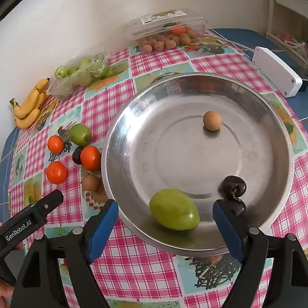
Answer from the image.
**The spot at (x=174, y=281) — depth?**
Roughly 12.3 cm from the viewpoint.

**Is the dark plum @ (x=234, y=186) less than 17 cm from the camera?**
Yes

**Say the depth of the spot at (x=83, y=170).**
The spot at (x=83, y=170) sits about 22.3 cm away.

